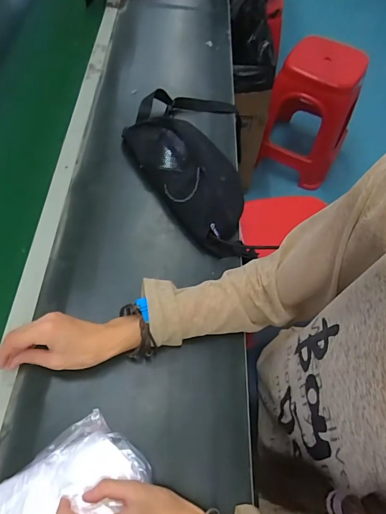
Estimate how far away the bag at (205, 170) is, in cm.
61.3
